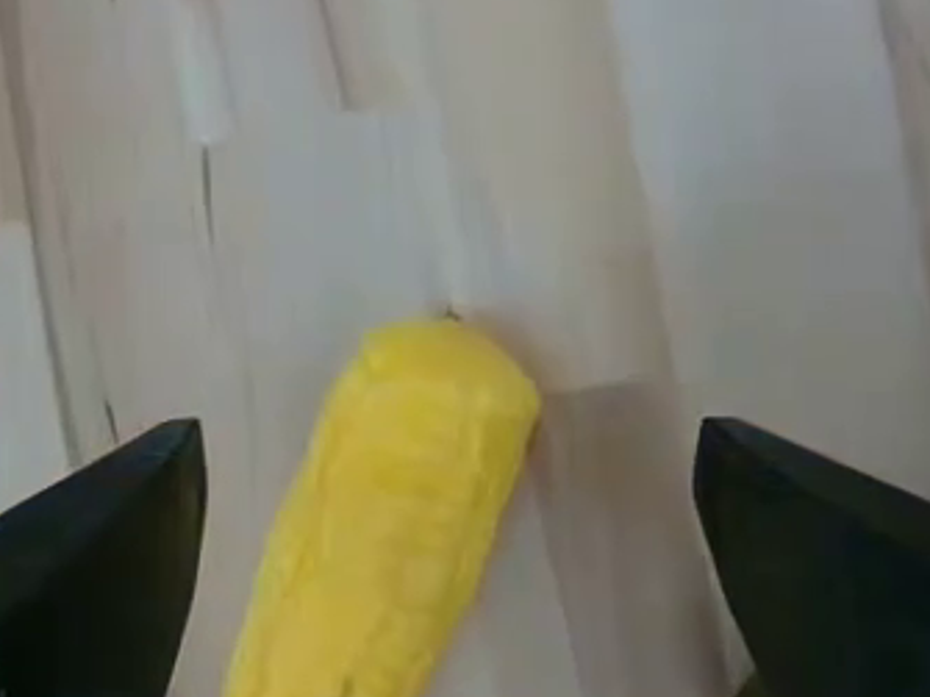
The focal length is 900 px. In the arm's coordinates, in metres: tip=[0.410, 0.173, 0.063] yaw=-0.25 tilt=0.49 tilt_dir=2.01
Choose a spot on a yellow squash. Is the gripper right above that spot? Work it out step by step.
Yellow squash: pixel (387, 523)
Where the gripper would land: (499, 437)
Gap right in the image ≈ -0.017 m
Gap up in the image ≈ -0.013 m
Image right, in the arm's axes = (cos(yaw), sin(yaw)) = (cos(-0.25), sin(-0.25)) = (0.969, -0.247)
Image up, in the arm's axes = (-sin(yaw), cos(yaw)) = (0.247, 0.969)
Move = gap right · image right + gap up · image up = -0.017 · (0.969, -0.247) + (-0.013) · (0.247, 0.969) = (-0.020, -0.008) m
Target = tip + move = (0.410, 0.173) + (-0.020, -0.008) = (0.390, 0.165) m
Distance to move = √((-0.020)² + (-0.008)²) = 0.022 m
Lined up (within 0.02 m)? 0.022 ≥ 0.02, so no
